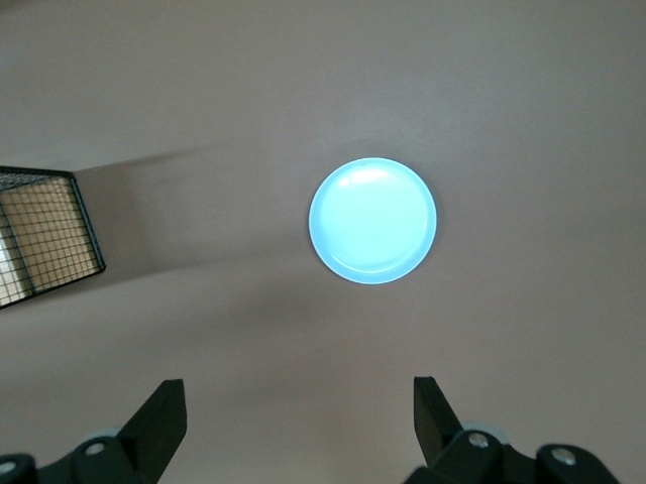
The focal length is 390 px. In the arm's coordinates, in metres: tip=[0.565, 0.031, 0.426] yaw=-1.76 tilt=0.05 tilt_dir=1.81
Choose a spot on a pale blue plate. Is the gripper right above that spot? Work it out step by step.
Pale blue plate: at (373, 214)
Where the gripper would land: (328, 244)
Offset right in the picture ≈ 0.069 m
Offset up in the picture ≈ 0.045 m
Picture right, in the arm's axes = (cos(yaw), sin(yaw)) = (cos(-1.76), sin(-1.76)) = (-0.188, -0.982)
Picture up, in the arm's axes = (-sin(yaw), cos(yaw)) = (0.982, -0.188)
Move = offset right · picture right + offset up · picture up = 0.069 · (-0.188, -0.982) + 0.045 · (0.982, -0.188) = (0.031, -0.076) m
New position = tip + move = (0.565, 0.031) + (0.031, -0.076) = (0.596, -0.045) m
Length of the move = √(0.031² + (-0.076)²) = 0.082 m
Lined up (within 0.02 m)? 0.082 ≥ 0.02, so no
